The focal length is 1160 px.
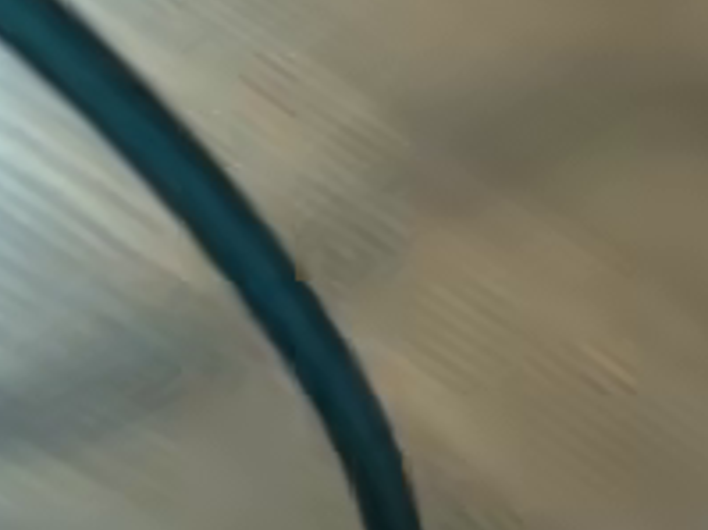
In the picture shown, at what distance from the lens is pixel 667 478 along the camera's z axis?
7.85 inches

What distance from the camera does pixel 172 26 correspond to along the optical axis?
196 millimetres

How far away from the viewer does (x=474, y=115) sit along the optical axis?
20.2cm

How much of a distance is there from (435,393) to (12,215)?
75 mm

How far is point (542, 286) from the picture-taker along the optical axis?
0.657 ft

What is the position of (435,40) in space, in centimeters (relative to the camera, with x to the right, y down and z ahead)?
(1.5, -4.0, 20.3)

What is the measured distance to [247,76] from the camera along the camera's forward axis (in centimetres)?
19.7

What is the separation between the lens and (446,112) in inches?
7.94

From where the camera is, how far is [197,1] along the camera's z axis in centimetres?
19.8

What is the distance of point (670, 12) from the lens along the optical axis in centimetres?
21.0

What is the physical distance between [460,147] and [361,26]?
27 mm

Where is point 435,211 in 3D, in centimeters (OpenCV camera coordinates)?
(1.4, -0.9, 19.9)

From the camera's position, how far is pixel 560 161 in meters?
0.204

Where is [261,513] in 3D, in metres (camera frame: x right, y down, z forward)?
(-0.015, 0.040, 0.189)

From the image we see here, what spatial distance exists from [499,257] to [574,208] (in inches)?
0.65

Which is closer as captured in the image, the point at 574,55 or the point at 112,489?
the point at 112,489

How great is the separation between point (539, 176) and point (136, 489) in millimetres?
86

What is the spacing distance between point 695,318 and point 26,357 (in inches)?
4.50

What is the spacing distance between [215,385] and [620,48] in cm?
9.4
